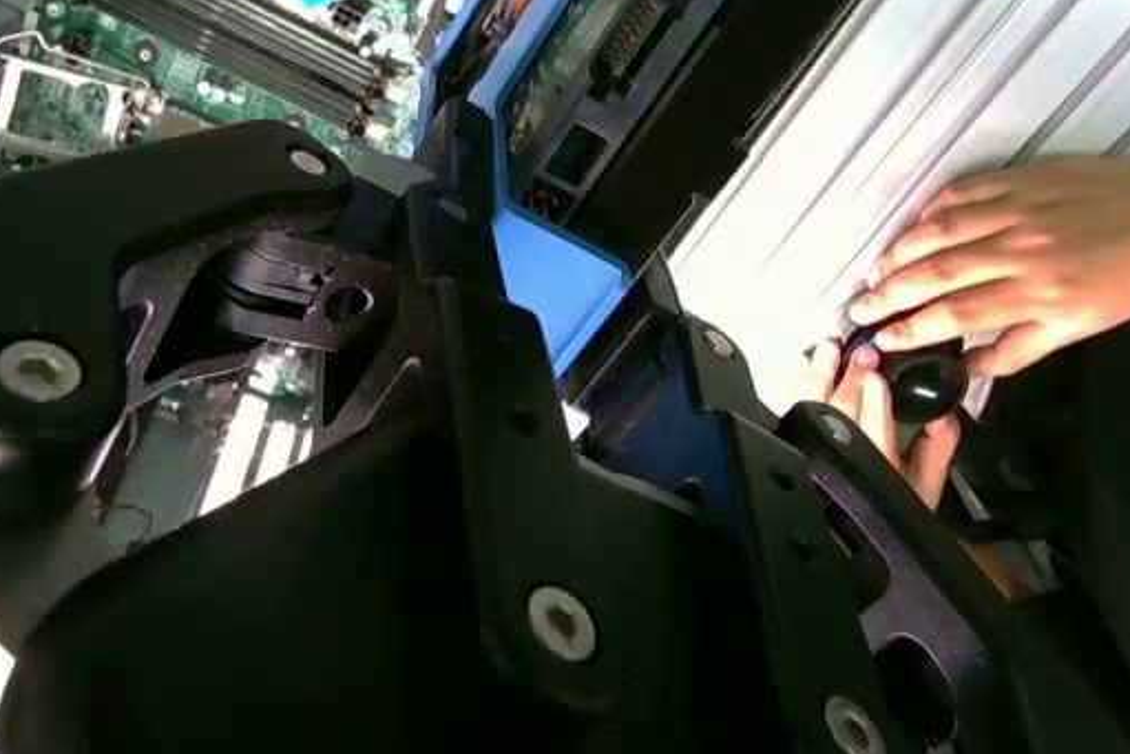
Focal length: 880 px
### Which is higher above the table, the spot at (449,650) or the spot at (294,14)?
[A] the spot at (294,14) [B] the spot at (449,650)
[B] the spot at (449,650)

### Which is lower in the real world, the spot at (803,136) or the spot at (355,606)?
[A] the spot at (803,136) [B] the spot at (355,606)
[A] the spot at (803,136)

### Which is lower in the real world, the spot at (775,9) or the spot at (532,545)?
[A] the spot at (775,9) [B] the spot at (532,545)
[A] the spot at (775,9)

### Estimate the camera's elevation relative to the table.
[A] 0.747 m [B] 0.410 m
[B] 0.410 m

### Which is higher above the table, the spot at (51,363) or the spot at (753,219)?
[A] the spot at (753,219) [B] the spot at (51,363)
[B] the spot at (51,363)

